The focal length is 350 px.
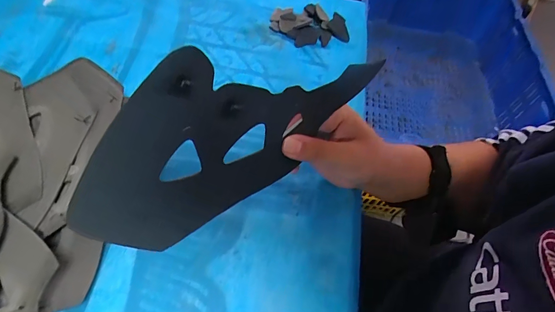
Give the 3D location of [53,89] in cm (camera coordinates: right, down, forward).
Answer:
(-22.1, -6.6, 34.8)

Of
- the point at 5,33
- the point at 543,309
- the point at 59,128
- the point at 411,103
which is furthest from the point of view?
the point at 411,103

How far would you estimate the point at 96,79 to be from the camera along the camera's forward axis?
36.4cm

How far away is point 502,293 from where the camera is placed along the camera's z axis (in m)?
0.262

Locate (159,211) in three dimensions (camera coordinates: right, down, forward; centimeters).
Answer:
(-7.2, 3.4, 21.7)

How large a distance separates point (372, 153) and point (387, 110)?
695mm

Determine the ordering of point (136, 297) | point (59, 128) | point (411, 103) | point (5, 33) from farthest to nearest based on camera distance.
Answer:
point (411, 103) → point (5, 33) → point (59, 128) → point (136, 297)

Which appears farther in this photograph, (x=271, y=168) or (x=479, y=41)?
(x=479, y=41)

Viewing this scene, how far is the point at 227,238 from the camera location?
0.308 metres

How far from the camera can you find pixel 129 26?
1.496 ft

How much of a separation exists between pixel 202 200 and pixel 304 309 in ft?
0.410

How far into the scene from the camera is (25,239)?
0.253m

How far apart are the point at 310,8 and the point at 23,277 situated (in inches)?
17.87

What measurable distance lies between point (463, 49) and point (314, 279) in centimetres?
105.2

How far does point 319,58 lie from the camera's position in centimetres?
46.3

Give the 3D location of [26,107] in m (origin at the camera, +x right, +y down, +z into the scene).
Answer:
(-0.236, -0.046, 0.332)

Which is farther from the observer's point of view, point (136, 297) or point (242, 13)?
point (242, 13)

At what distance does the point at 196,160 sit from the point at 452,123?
2.955 feet

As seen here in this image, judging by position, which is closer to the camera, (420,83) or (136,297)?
(136,297)

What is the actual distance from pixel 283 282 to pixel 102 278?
0.476 feet

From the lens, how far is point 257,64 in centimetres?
44.2

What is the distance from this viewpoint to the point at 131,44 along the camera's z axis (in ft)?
1.448
